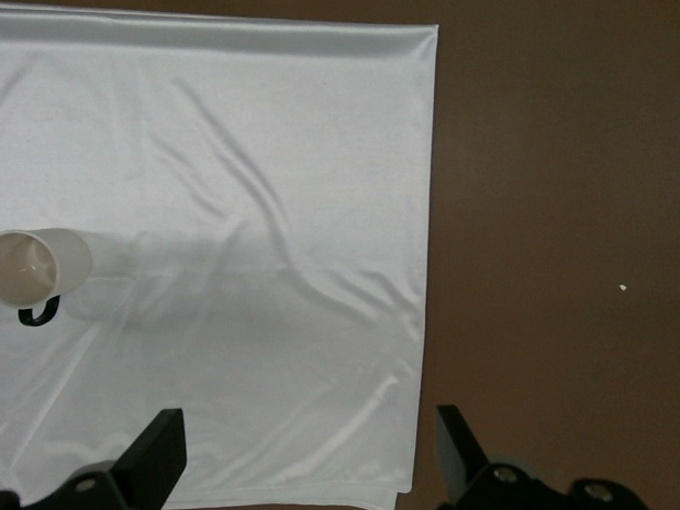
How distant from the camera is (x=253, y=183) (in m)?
0.58

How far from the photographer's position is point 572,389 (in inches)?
25.48

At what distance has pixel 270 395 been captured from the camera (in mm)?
623

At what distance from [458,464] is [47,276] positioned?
623mm

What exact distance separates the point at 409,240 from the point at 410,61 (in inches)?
9.50

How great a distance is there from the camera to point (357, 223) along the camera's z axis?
59.5cm

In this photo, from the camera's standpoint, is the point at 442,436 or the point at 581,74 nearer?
the point at 442,436

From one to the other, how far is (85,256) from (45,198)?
0.10 metres

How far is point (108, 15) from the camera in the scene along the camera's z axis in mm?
541

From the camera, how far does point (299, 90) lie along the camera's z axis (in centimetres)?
56.7

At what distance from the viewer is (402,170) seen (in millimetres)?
589

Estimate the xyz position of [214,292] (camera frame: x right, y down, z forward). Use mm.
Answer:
(-176, 53, 598)

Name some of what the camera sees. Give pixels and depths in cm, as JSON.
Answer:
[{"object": "mug", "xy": [36, 267], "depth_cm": 56.5}]

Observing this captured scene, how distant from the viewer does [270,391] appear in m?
0.62

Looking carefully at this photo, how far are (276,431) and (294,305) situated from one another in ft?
0.64

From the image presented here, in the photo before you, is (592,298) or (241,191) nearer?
(241,191)

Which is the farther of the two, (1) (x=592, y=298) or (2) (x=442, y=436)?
(1) (x=592, y=298)

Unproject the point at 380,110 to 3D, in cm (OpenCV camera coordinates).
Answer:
(5.5, -19.6, 57.7)
